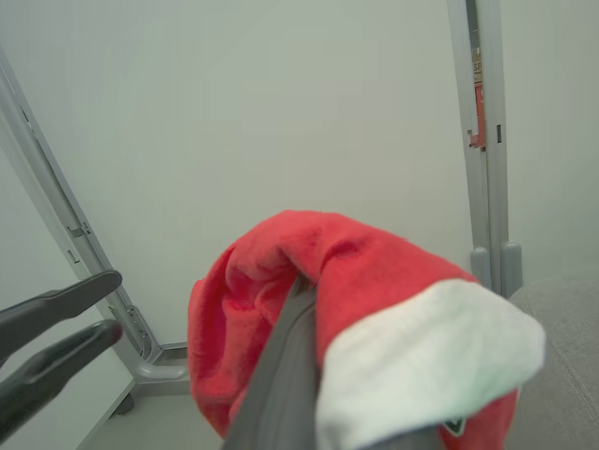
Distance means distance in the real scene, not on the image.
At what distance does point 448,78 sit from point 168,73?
22.45 inches

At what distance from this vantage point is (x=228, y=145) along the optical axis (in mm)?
691

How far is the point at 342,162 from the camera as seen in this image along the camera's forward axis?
2.144ft

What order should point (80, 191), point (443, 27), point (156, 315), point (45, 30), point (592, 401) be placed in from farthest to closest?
1. point (156, 315)
2. point (80, 191)
3. point (45, 30)
4. point (443, 27)
5. point (592, 401)

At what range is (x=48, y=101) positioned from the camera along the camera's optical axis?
0.73m

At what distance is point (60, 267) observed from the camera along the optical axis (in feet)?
2.35

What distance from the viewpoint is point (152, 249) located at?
2.737 feet

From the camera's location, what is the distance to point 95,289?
0.16 meters

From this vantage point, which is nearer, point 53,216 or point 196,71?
point 196,71

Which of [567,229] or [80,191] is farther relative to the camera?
[80,191]

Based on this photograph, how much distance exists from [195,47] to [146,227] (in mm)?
450

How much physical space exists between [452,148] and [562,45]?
0.824 feet

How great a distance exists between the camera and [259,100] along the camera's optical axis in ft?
2.10

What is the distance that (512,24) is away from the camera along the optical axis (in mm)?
499

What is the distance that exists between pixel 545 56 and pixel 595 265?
0.40 meters

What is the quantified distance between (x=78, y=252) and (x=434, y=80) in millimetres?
892

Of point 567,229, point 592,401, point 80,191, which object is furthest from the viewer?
point 80,191

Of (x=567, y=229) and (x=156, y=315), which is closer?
(x=567, y=229)

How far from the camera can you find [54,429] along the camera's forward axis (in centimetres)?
64.1

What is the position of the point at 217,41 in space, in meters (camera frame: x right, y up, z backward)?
(-0.163, 0.367, -0.616)

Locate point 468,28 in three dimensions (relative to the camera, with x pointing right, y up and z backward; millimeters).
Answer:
(310, 360, -526)

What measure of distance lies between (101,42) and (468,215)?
2.861ft

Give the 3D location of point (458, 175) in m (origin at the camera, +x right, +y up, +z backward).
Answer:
(0.334, 0.102, -0.615)
